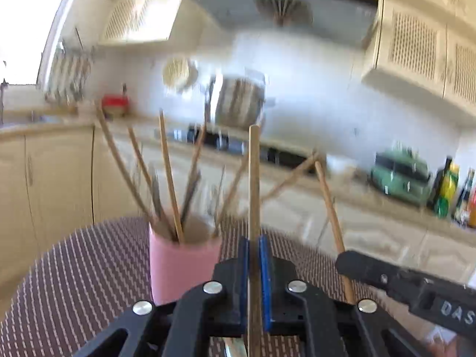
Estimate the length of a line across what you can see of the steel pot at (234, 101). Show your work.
Real size: about 28.4 cm
Edges: (205, 96), (264, 106)
Apparent size = sqrt((264 - 205)^2 + (106 - 96)^2) = 60 px
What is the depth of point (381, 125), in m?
1.126
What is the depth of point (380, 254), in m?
0.721
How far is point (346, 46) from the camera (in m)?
1.074
